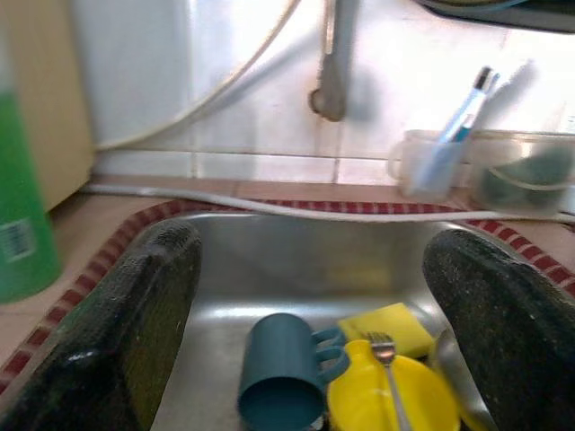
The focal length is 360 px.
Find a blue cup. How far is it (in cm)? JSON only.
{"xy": [296, 374], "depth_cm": 31.2}
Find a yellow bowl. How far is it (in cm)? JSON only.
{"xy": [360, 403], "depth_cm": 32.0}
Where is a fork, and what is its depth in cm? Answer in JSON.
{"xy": [382, 343], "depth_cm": 36.5}
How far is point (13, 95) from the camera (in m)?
0.222
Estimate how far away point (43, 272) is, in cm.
25.7
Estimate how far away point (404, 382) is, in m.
0.332
